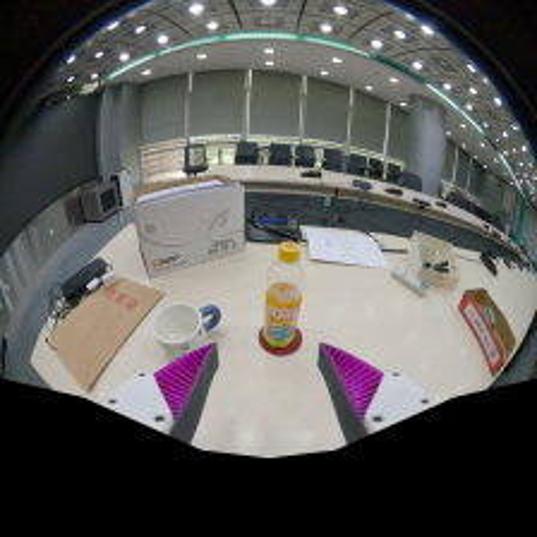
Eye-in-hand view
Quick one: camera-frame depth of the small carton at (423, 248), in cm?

62.7 cm

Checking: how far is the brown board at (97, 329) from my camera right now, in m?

0.361 m

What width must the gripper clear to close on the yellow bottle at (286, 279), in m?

0.051 m

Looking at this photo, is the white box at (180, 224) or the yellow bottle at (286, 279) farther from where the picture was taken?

the white box

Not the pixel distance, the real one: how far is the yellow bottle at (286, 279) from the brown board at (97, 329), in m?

0.471 m

